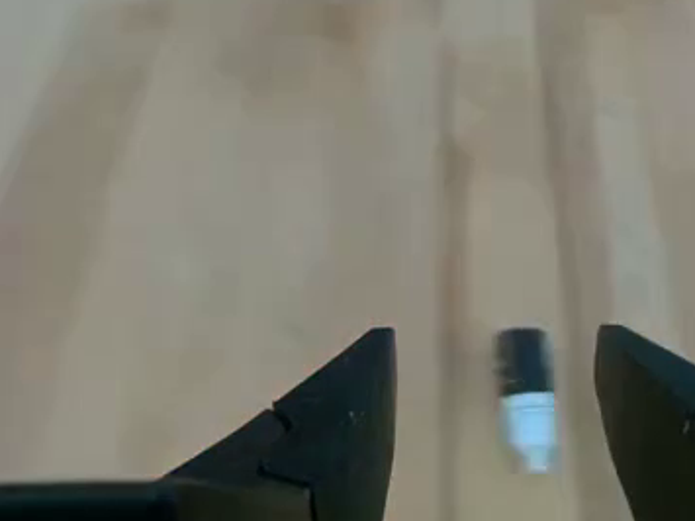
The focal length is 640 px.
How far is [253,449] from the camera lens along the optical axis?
67 millimetres

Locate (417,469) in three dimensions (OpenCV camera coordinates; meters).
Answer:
(0.025, 0.071, 0.219)

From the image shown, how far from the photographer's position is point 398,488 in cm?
21.6

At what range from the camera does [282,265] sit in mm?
259

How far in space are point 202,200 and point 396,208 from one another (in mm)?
81

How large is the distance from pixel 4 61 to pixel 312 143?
15.6 centimetres

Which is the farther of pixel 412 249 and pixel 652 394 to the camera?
pixel 412 249

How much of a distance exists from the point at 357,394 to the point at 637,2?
0.325 meters

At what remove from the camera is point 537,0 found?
324 millimetres

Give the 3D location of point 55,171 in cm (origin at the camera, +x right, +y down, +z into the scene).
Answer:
(-12.3, -3.8, 28.8)

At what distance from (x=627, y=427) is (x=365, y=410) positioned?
39 mm

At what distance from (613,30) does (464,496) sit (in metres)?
0.243

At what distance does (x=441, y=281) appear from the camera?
0.251m

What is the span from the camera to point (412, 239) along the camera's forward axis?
10.25 inches

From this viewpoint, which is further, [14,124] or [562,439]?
[14,124]

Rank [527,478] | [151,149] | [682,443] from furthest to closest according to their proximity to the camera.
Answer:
[151,149]
[527,478]
[682,443]

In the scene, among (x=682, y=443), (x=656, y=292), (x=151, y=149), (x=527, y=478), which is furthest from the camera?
(x=151, y=149)

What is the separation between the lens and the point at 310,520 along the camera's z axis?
6.0 cm

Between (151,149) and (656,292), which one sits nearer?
(656,292)

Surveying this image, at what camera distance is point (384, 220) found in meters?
0.266

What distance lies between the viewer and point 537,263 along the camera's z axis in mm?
251

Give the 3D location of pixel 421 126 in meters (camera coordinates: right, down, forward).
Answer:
(0.035, -0.062, 0.288)

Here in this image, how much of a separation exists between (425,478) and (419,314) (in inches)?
2.39
